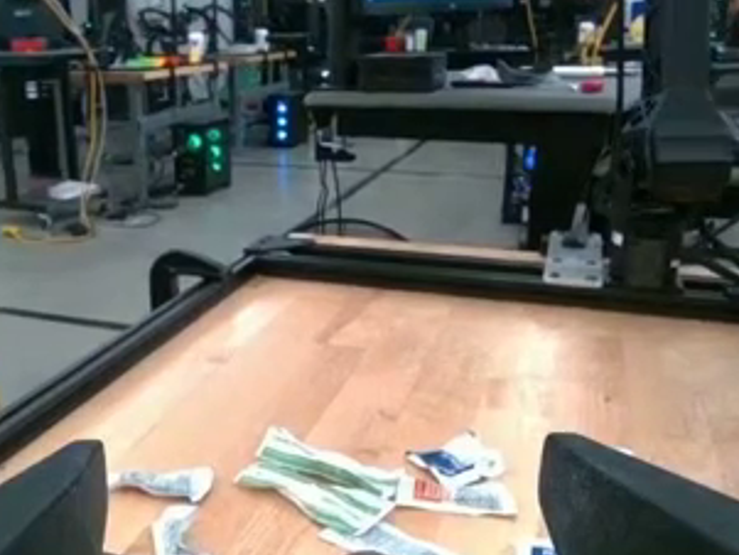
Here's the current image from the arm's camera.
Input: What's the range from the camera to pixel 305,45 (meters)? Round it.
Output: 5.03 metres
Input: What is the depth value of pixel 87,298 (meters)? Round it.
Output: 3.13 metres
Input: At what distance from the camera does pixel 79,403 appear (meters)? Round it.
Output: 0.51 metres
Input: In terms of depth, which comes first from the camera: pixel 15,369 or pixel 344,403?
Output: pixel 344,403
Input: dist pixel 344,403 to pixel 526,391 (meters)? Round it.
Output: 0.13 metres
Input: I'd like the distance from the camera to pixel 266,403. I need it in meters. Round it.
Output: 0.53 metres
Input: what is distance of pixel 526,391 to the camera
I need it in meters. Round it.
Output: 0.57 metres
